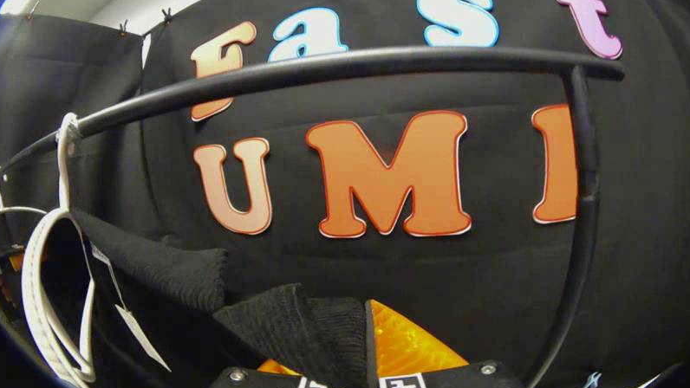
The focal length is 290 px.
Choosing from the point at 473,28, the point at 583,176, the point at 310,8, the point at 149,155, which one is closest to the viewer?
the point at 583,176

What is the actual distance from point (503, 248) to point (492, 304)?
0.641ft

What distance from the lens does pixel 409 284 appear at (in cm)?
69.6

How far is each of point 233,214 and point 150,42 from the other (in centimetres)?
102.5

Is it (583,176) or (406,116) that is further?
(406,116)

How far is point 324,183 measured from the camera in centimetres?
71.9

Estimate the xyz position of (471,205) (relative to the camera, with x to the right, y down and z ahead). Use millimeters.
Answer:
(302, 37, 615)

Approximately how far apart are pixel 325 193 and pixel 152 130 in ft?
2.58

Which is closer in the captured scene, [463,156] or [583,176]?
[583,176]

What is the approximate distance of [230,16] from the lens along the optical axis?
0.77 metres

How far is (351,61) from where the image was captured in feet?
0.45

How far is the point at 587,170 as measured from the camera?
0.14 m

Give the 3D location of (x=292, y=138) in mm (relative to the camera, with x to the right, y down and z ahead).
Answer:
(-144, -170, 727)

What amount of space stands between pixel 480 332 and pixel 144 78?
5.615 feet

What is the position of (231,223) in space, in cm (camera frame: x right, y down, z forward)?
(-37.8, 11.8, 86.0)

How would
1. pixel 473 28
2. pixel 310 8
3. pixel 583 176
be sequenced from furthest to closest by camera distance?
pixel 310 8 → pixel 473 28 → pixel 583 176

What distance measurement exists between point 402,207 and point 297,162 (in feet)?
1.01

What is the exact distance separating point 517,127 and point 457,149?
165 mm

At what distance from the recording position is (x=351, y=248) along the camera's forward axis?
0.73 meters

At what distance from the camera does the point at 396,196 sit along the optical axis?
663 mm

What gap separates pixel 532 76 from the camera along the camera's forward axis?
505mm

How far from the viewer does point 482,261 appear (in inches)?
24.69

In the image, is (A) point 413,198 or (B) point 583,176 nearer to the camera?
(B) point 583,176
